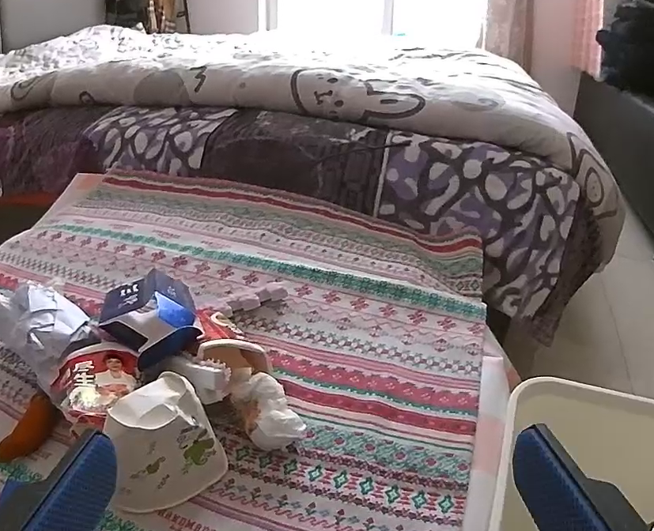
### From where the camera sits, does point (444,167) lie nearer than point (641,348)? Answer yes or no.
yes

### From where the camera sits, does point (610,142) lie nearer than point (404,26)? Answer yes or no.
yes

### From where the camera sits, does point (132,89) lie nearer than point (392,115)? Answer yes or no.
no

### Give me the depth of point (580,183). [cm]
about 63.0 centimetres

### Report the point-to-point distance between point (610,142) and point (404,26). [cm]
about 134.9 centimetres

